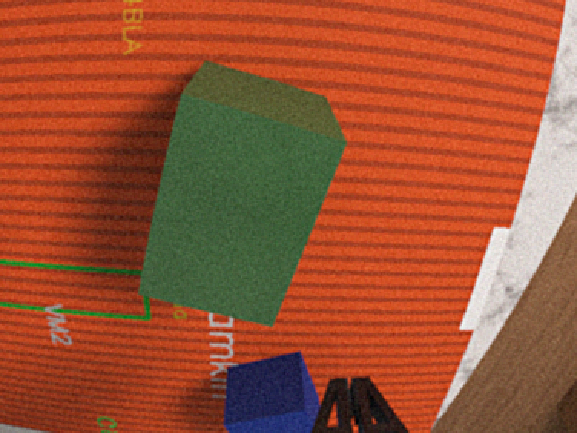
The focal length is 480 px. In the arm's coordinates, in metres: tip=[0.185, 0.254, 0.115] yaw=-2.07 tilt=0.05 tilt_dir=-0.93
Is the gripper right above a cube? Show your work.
Cube: pixel (270, 407)
Where the gripper would land: (320, 234)
Gap right in the image ~ -0.026 m
Gap up in the image ~ -0.080 m
Image right, in the arm's axes = (cos(yaw), sin(yaw)) = (cos(-2.07), sin(-2.07)) = (-0.479, -0.878)
Image up, in the arm's axes = (-sin(yaw), cos(yaw)) = (0.878, -0.479)
Move = gap right * image right + gap up * image up = -0.026 * (-0.479, -0.878) + (-0.080) * (0.878, -0.479) = (-0.058, 0.061) m
New position = tip + move = (0.185, 0.254) + (-0.058, 0.061) = (0.127, 0.315) m
Distance to move = sqrt((-0.058)**2 + 0.061**2) = 0.084 m
Lined up (within 0.02 m)? 0.084 >= 0.02, so no
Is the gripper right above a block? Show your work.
Block: pixel (240, 194)
Where the gripper would land: (320, 234)
Gap right in the image ~ -0.032 m
Gap up in the image ~ 0.050 m
Image right, in the arm's axes = (cos(yaw), sin(yaw)) = (cos(-2.07), sin(-2.07)) = (-0.479, -0.878)
Image up, in the arm's axes = (-sin(yaw), cos(yaw)) = (0.878, -0.479)
Move = gap right * image right + gap up * image up = -0.032 * (-0.479, -0.878) + 0.050 * (0.878, -0.479) = (0.059, 0.004) m
New position = tip + move = (0.185, 0.254) + (0.059, 0.004) = (0.244, 0.258) m
Distance to move = sqrt(0.059**2 + 0.004**2) = 0.059 m
Lined up (within 0.02 m)? 0.059 >= 0.02, so no
